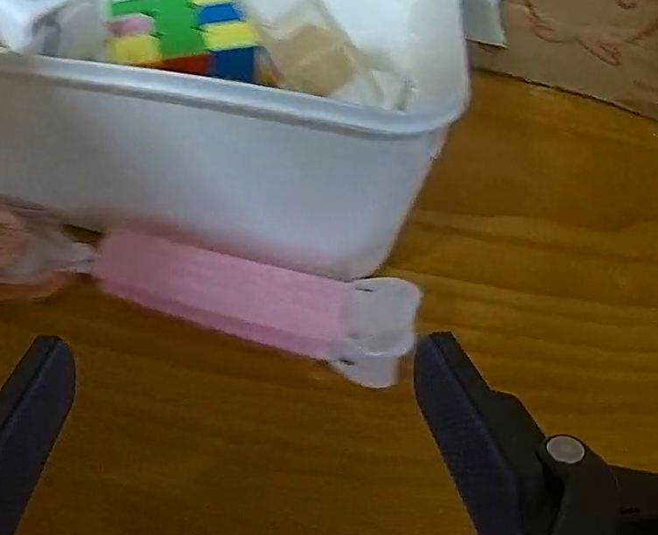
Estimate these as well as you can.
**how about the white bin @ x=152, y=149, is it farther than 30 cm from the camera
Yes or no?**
no

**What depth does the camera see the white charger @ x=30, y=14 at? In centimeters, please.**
Seen from the camera, the white charger @ x=30, y=14 lies at a depth of 18.4 cm.

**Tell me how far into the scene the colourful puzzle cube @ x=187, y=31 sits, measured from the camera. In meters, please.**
Seen from the camera, the colourful puzzle cube @ x=187, y=31 lies at a depth of 0.178 m.

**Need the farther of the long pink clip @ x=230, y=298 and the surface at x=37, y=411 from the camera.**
Comparing the long pink clip @ x=230, y=298 with the surface at x=37, y=411, the object at greater depth is the long pink clip @ x=230, y=298.

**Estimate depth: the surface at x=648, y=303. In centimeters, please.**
The range from the camera to the surface at x=648, y=303 is 19.9 cm.

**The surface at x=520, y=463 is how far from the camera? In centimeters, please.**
The surface at x=520, y=463 has a depth from the camera of 7.9 cm.

